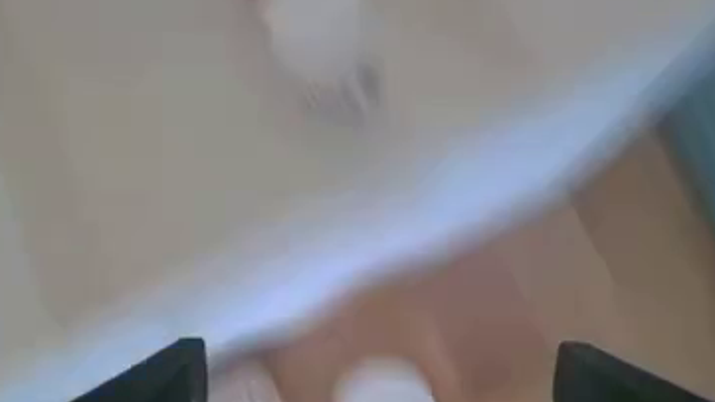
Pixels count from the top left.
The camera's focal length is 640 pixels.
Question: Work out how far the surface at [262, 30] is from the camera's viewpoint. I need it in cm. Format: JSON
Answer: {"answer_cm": 40}

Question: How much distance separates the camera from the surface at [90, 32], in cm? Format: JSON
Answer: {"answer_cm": 42}

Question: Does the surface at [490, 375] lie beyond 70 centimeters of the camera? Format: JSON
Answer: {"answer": false}

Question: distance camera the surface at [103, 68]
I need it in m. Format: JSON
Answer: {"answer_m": 0.41}

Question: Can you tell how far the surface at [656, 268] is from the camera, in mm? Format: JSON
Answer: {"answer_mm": 335}

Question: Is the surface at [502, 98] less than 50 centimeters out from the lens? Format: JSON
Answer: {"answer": true}

